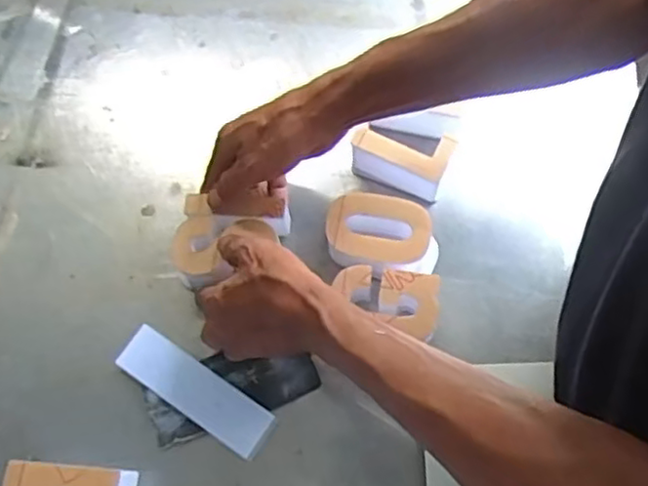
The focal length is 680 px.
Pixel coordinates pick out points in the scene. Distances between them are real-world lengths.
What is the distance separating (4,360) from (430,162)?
0.390 m

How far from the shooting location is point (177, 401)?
21.88 inches

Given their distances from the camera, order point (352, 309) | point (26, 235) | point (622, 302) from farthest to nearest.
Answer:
1. point (26, 235)
2. point (352, 309)
3. point (622, 302)

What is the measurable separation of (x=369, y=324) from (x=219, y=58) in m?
0.370

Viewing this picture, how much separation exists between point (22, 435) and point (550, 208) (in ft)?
1.557

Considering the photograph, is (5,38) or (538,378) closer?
(538,378)

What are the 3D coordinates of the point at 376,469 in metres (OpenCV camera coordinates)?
(0.041, 0.179, 0.538)

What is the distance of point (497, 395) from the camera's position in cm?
36.3

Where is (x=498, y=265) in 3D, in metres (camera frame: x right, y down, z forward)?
(0.152, 0.020, 0.591)

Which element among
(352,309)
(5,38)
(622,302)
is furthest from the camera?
(5,38)

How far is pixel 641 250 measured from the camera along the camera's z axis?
0.340 metres

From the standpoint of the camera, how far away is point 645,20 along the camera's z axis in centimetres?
40.8

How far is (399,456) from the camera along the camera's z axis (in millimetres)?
539

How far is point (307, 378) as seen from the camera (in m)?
0.557

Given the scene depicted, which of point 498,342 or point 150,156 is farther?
point 150,156

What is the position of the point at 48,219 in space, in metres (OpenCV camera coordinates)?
(-0.243, -0.021, 0.617)

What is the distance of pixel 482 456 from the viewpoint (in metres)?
0.337

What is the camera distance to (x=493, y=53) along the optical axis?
0.444 m

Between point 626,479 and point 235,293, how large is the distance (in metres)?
0.270

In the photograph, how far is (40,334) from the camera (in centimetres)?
58.9

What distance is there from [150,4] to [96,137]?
14.9cm

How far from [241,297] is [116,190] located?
0.221m
